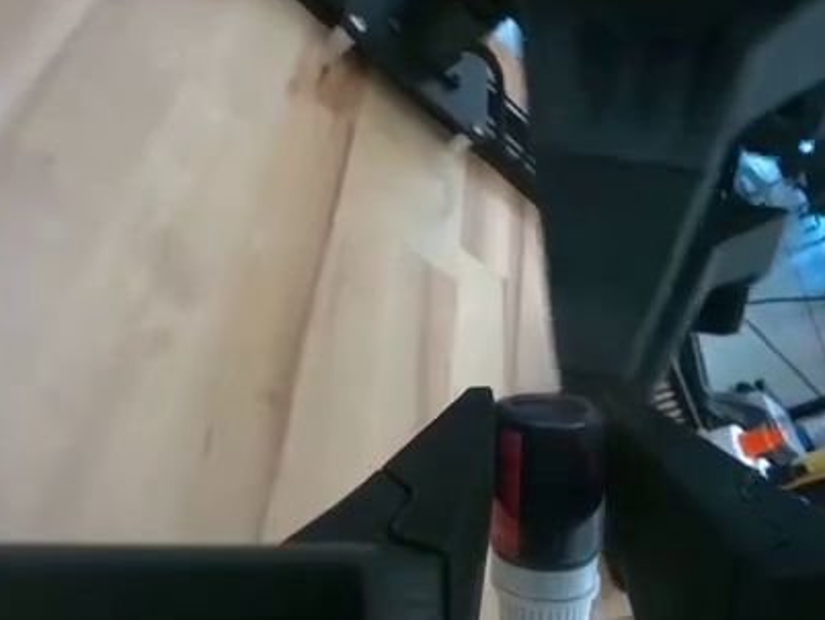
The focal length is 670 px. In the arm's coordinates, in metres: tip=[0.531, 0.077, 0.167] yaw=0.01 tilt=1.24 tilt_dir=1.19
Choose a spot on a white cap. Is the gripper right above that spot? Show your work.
White cap: at (546, 596)
Where the gripper would land: (563, 412)
Offset right in the image ≈ 0.004 m
Offset up in the image ≈ -0.026 m
Image right, in the arm's axes = (cos(yaw), sin(yaw)) = (cos(0.01), sin(0.01)) = (1.000, 0.010)
Image up, in the arm's axes = (-sin(yaw), cos(yaw)) = (-0.010, 1.000)
Move = offset right · image right + offset up · image up = 0.004 · (1.000, 0.010) + (-0.026) · (-0.010, 1.000) = (0.004, -0.026) m
New position = tip + move = (0.531, 0.077) + (0.004, -0.026) = (0.535, 0.051) m
Length of the move = √(0.004² + (-0.026)²) = 0.026 m
Lined up (within 0.02 m)? 0.026 ≥ 0.02, so no
